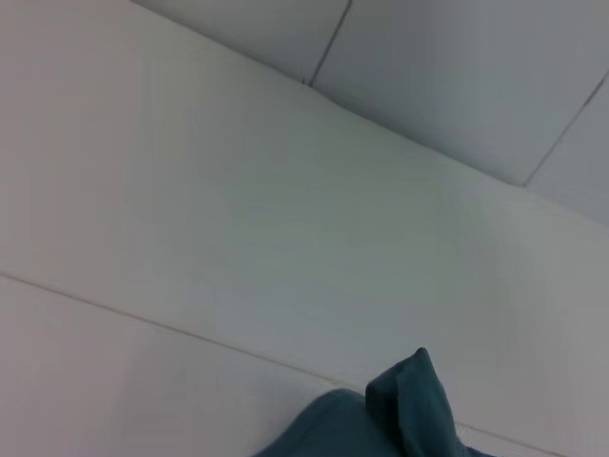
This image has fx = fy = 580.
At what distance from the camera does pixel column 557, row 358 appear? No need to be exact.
The depth of pixel column 557, row 358 is 55 cm.

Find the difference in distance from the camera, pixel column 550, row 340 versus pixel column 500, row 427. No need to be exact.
The front-to-back separation from pixel column 500, row 427 back to pixel column 550, row 340 is 15 cm.

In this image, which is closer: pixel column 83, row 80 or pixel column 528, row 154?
Between pixel column 83, row 80 and pixel column 528, row 154, the one that comes first in depth is pixel column 83, row 80.

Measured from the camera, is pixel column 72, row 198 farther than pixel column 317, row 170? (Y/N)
N

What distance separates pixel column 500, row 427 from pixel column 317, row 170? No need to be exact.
Between pixel column 500, row 427 and pixel column 317, row 170, the distance is 33 cm.

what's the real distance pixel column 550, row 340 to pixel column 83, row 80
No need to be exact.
distance from pixel column 550, row 340 to pixel column 83, row 80 is roughly 52 cm

